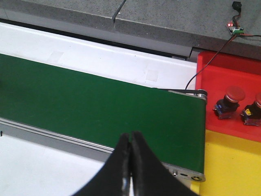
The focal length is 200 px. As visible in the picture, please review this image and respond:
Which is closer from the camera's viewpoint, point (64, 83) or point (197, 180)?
point (197, 180)

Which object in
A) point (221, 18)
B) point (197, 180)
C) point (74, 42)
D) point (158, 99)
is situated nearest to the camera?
point (197, 180)

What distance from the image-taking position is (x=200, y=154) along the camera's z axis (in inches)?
12.94

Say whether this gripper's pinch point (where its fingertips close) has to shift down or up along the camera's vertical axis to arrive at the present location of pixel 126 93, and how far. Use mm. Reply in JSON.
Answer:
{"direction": "up", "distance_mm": 33}

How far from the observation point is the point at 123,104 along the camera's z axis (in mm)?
391

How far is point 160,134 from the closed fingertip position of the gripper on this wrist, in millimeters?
244

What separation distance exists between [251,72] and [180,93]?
0.258 m

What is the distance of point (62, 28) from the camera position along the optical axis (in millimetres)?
613

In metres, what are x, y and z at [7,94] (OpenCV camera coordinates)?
(-0.244, 0.002, 0.395)

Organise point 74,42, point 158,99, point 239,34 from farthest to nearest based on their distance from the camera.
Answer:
point 74,42
point 239,34
point 158,99

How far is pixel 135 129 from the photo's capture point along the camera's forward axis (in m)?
0.358

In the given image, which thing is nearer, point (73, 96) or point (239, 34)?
point (73, 96)

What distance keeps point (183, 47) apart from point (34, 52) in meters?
0.417

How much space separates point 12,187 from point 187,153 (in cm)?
30.9

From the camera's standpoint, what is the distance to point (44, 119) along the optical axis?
0.365 m

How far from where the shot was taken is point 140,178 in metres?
0.071

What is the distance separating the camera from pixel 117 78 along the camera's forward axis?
0.524m

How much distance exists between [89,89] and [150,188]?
36.3 cm

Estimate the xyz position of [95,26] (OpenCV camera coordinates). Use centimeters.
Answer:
(-10.2, -18.9, 56.5)

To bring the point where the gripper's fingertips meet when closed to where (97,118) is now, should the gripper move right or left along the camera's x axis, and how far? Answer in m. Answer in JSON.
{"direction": "left", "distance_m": 0.064}

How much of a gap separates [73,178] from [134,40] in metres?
0.389

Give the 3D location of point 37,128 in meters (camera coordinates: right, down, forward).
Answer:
(-0.165, 0.061, 0.353)

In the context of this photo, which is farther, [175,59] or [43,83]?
[175,59]

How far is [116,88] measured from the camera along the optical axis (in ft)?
1.366

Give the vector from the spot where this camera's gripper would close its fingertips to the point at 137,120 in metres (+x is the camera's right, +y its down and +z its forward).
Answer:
(0.011, 0.018, 0.252)

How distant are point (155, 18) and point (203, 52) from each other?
0.519 ft

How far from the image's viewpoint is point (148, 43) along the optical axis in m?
0.571
